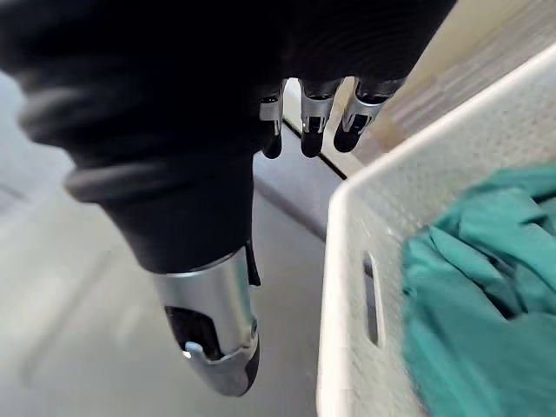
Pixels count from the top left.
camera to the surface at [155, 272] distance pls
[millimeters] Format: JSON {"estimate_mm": 65}
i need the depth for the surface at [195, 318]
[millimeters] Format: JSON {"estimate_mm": 71}
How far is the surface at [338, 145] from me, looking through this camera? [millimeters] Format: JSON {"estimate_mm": 172}
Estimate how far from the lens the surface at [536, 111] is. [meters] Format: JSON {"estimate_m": 0.193}
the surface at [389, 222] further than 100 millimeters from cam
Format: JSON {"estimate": true}
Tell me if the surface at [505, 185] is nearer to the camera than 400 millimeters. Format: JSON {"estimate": true}
